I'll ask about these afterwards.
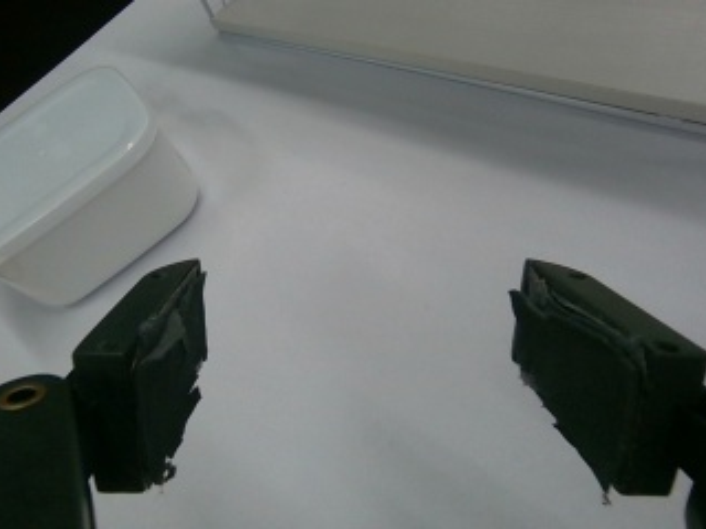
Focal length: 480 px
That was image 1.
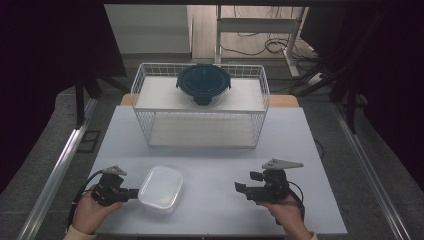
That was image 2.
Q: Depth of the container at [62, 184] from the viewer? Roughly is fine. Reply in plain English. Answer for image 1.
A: It's 22 cm away.
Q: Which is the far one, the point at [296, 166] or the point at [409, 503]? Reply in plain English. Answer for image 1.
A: It would be the point at [296, 166].
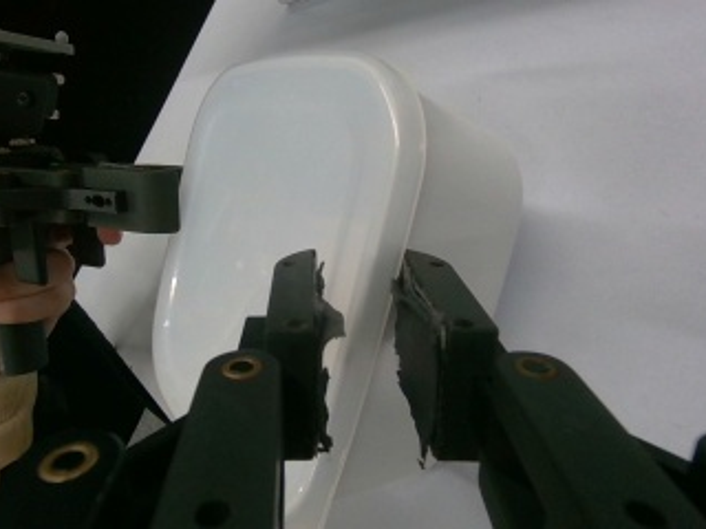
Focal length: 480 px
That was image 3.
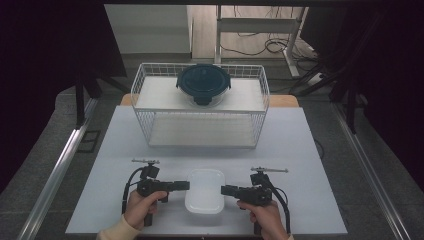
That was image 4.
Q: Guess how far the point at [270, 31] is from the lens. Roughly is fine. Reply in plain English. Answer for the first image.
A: That's 35 cm.
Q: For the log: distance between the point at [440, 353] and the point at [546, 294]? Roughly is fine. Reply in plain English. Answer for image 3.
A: 10 cm
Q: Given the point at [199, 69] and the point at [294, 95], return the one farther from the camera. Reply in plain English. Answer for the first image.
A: The point at [199, 69] is the more distant one.
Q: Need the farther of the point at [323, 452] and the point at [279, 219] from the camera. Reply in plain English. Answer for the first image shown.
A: The point at [279, 219], it's more distant.
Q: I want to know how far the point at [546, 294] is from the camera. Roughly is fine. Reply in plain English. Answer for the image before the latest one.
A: It's about 16 cm away.
